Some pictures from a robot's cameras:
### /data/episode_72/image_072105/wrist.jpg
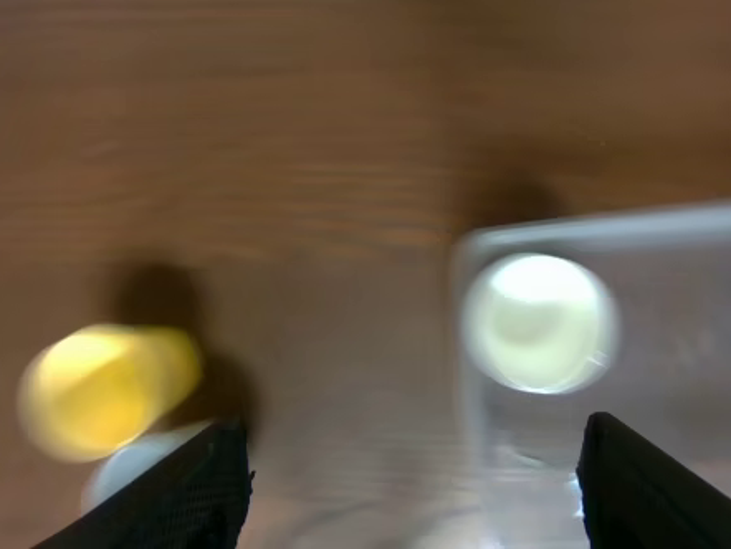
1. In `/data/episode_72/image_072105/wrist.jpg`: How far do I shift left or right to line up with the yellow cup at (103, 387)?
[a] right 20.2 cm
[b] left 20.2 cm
b
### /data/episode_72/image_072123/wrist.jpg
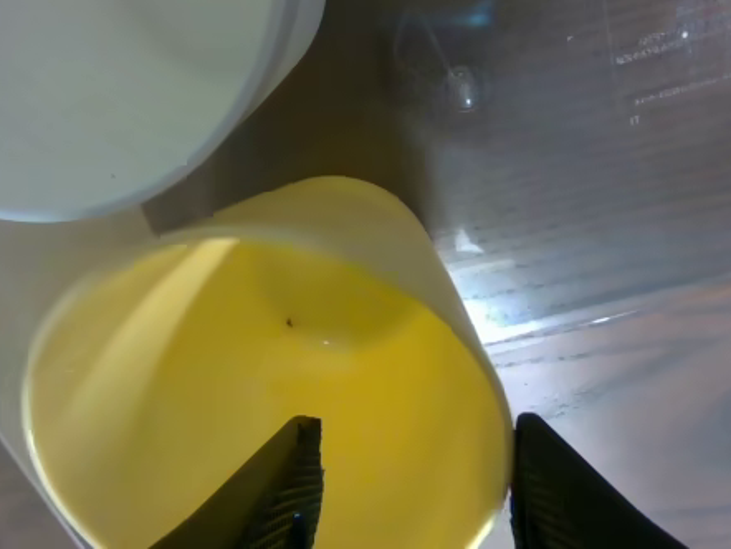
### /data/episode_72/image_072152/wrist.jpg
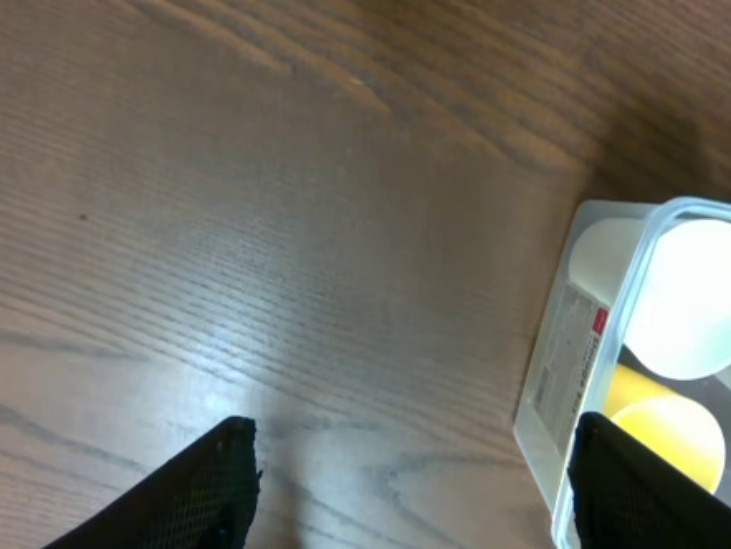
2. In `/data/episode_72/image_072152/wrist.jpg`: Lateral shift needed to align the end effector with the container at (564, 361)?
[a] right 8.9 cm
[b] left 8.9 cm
a
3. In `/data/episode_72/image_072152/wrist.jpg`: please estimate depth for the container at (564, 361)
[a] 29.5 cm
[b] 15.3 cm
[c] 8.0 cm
a
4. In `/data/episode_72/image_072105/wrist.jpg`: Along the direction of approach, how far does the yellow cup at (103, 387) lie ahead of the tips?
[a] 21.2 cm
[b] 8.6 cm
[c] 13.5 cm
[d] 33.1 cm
a
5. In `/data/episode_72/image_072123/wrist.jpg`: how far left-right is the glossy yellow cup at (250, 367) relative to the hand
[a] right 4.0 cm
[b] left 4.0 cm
b
